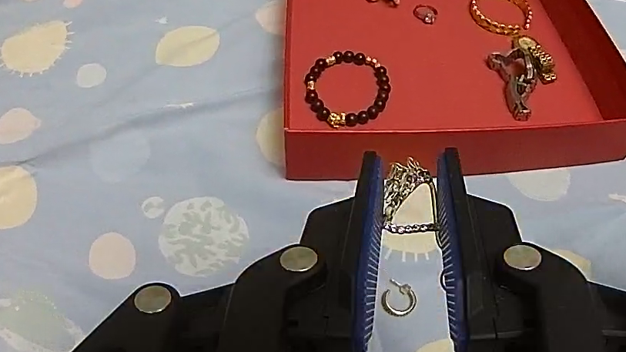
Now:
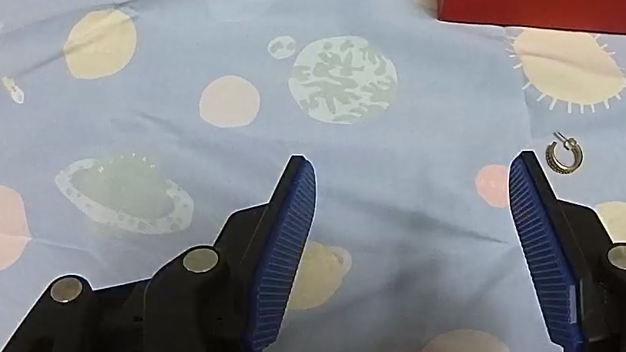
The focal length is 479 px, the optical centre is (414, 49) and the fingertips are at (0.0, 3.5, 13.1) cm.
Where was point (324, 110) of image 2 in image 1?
[187, 265]
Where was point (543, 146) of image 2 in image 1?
[379, 293]
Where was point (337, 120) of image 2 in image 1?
[198, 274]
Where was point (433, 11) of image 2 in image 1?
[281, 170]
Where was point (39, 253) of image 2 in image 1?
out of view
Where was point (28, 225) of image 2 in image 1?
out of view
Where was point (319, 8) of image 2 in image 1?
[182, 170]
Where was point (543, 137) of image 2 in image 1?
[379, 284]
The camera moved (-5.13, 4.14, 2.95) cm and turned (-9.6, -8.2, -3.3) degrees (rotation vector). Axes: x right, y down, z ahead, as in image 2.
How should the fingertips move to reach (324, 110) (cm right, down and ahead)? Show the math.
In image 1: (187, 265)
Lens distortion: too large to triangulate
Depth by eye ≈ 21.4 cm
Right of the camera = (x - centre x) × depth / focal length = (324 - 414) × 21.4 / 479 = -4.0 cm
Down from the camera = (y - centre y) × depth / focal length = (110 - 49) × 21.4 / 479 = 2.7 cm
From the fingertips = (right, down, depth) - fingertips = (-4.0, 2.7, 21.4) - (0.0, 3.5, 13.1) = (-4.0, -0.8, 8.3) cm
Would the fingertips close on that exact spot? no
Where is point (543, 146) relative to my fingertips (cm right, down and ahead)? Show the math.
In image 1: (379, 293)
Lens distortion: too large to triangulate
Depth by eye ≈ 21.5 cm
Right of the camera ≈ 6.1 cm
Down from the camera ≈ 4.5 cm
From the fingertips = (right, down, depth) - fingertips = (6.1, 4.5, 21.5) - (0.0, 3.5, 13.1) = (6.1, 1.0, 8.4) cm
Would the fingertips close on that exact spot? no
